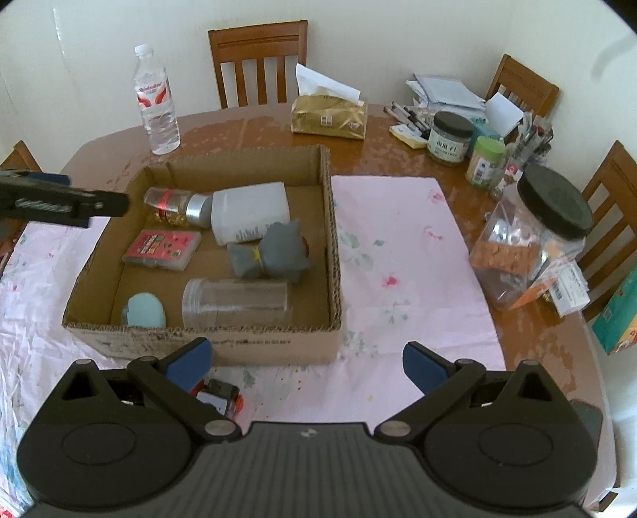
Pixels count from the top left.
Point (x=380, y=352) sits 26.7 centimeters from the camera.
The distance separating point (x=373, y=64) and point (x=312, y=285) is roughly 118.8 centimeters.
The camera is separated from point (x=373, y=64) by 101.4 centimeters.
For point (x=129, y=142) versus point (x=197, y=351), closer to the camera is point (x=197, y=351).
The image puts point (x=133, y=48) at a depth of 80.6 centimeters.
Taking depth into account, point (x=129, y=142) and point (x=331, y=280) are 58.9 centimeters apart.
The range from the camera to point (x=312, y=285) is 29.2 centimeters.
